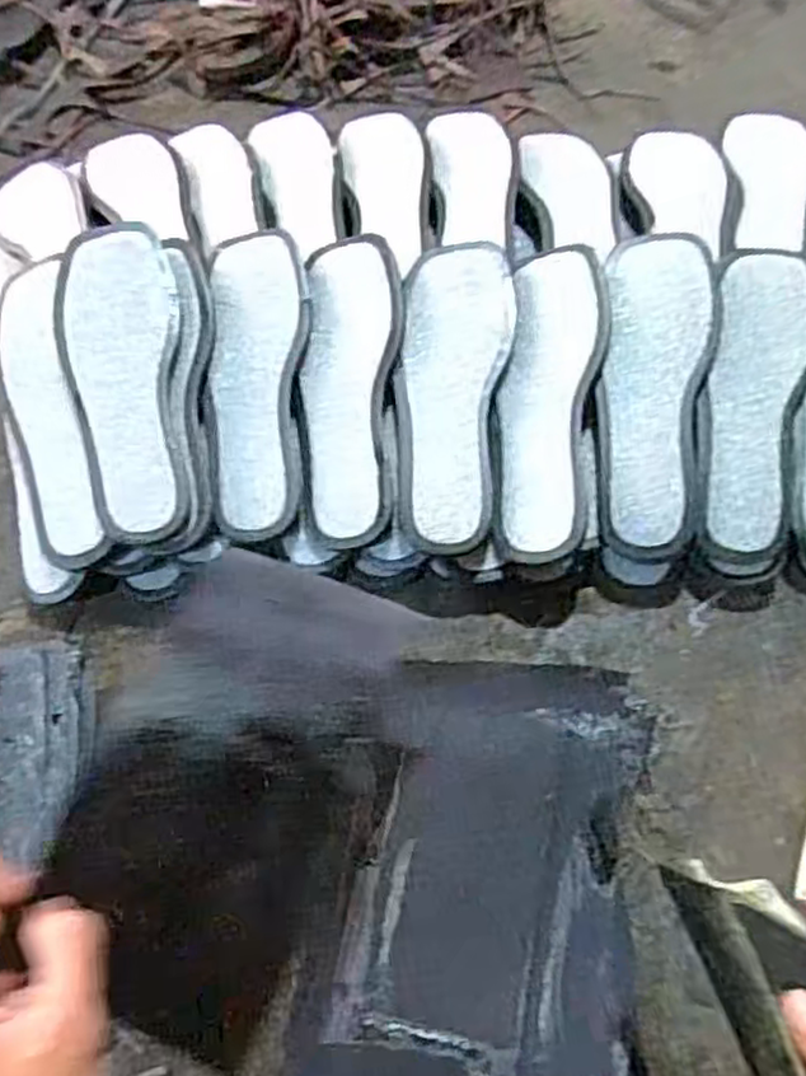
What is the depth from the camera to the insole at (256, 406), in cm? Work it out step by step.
Opposite edges: (264, 231), (252, 542)
Real span across the view ≈ 22.8 cm
Span in the image = √((264 - 252)² + (542 - 231)²) = 311 px
Focal length ≈ 870 px
Distance = focal length · real span / span in the image = 870 · 22.8 / 311 = 63.8 cm
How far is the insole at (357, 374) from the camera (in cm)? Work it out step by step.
Opposite edges: (355, 239), (339, 551)
Real span across the view ≈ 22.9 cm
Span in the image = √((355 - 339)² + (551 - 239)²) = 312 px
Distance = focal length · real span / span in the image = 870 · 22.9 / 312 = 63.9 cm
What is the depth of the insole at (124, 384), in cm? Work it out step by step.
Opposite edges: (114, 226), (130, 544)
Real span across the view ≈ 22.7 cm
Span in the image = √((130 - 114)² + (544 - 226)²) = 318 px
Distance = focal length · real span / span in the image = 870 · 22.7 / 318 = 62.1 cm
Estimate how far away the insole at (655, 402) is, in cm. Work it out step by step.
Opposite edges: (663, 234), (644, 561)
Real span across the view ≈ 23.3 cm
Span in the image = √((663 - 644)² + (561 - 234)²) = 328 px
Distance = focal length · real span / span in the image = 870 · 23.3 / 328 = 61.8 cm
